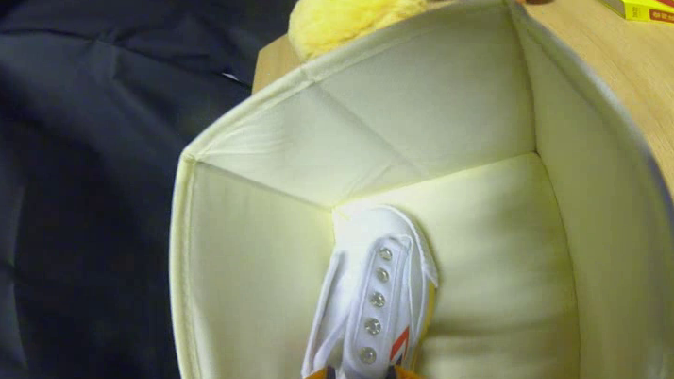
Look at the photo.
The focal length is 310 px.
Question: how far is the spot at 152,96 from the spot at 130,284 in real life
[inches] Answer in JSON.
Answer: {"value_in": 20.7}

Question: The spot at 107,154 is how far from the camera, in inches? Answer in JSON.
Answer: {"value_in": 24.1}

Question: Does the spot at 130,284 lie farther from the camera than the spot at 200,285? Answer in JSON.
Answer: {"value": true}

Question: Given the spot at 356,33 and the spot at 213,273, return the one closer to the camera. Answer in JSON.
Answer: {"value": "spot at 213,273"}

